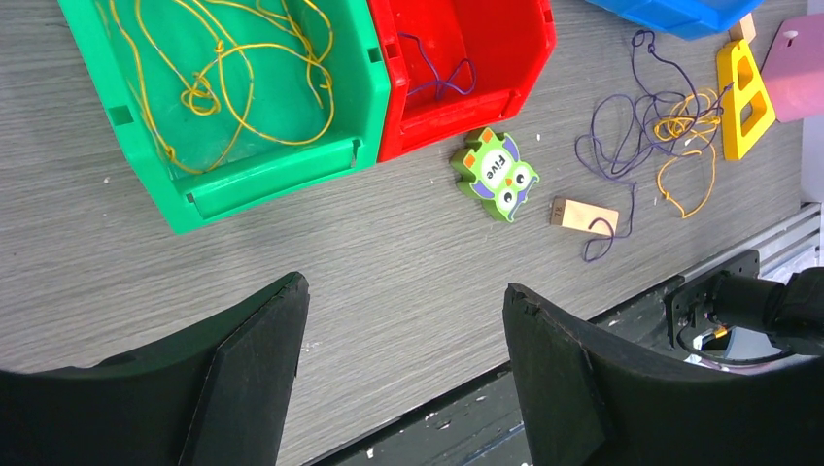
The blue bin seen at [688, 18] stays put; if you carried the green box seen at [270, 169] there, would you move it right or left across the image?
Answer:
right
Hey, the gripper's getting a bit close to the block seen at [576, 214] — which way should it scoot sideways to back off?
Answer:
left
Which way in the image, up or down, should the robot move the green box seen at [270, 169] to put it at the blue bin seen at [688, 18]?
Answer:
up
Please indicate whether the red box seen at [496, 33] is to the right or left of the gripper jaws in the image.
Answer:
right
Thinking about the green box seen at [270, 169], would the blue bin seen at [688, 18] need to go farther away from the camera or closer to the camera to end up in the same spot?
Answer:
closer
